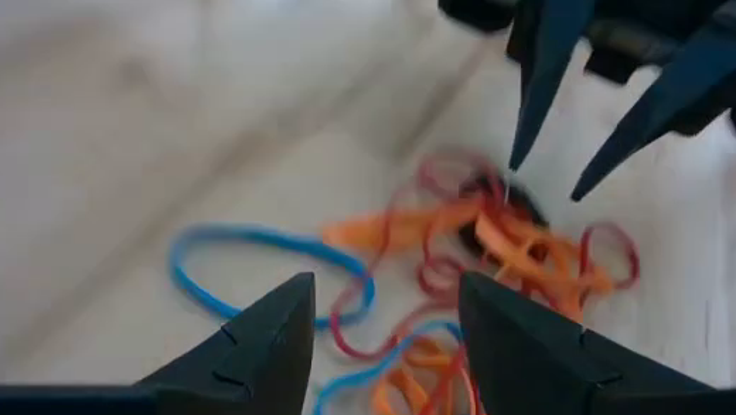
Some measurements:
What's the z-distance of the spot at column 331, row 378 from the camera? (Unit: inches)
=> 6.1 in.
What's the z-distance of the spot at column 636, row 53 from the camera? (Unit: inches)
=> 8.3 in.
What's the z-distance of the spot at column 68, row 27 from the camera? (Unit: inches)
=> 8.5 in.
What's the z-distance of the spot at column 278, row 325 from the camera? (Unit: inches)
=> 3.0 in.
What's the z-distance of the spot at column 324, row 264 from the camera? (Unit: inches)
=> 7.2 in.
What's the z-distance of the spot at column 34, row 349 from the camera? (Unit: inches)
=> 5.2 in.
